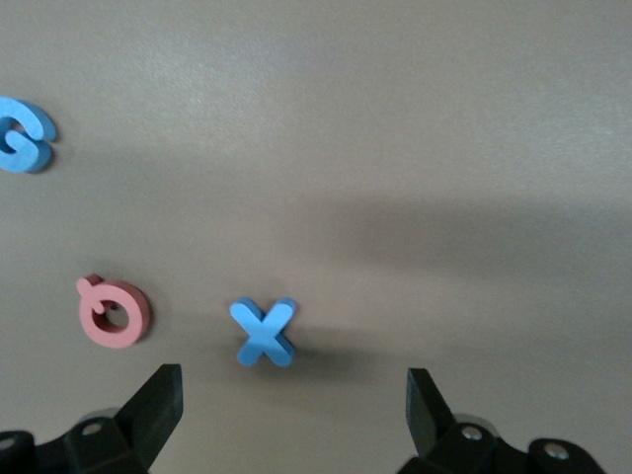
need distance the spot at (395,91) to the spot at (472,144)
[1] 3.9 centimeters
[2] 7.3 centimeters
1
The spot at (434,269) and the spot at (49,150): distance?
[1] 8.3 centimeters
[2] 18.2 centimeters
2
Please report the distance between the lens and the spot at (472,144).
[1] 7.5 centimeters
[2] 15.9 centimeters
2
What's the camera's distance to the spot at (434,269)?
[1] 32.8 centimeters
[2] 17.1 centimeters
2
How much is the distance from the spot at (70,130) to the spot at (212,197)?
[1] 7.0 centimeters
[2] 14.6 centimeters
[3] 10.1 centimeters
1
Find out if the spot at (70,130) is farther than 31 centimeters from the camera
[1] Yes
[2] No
2
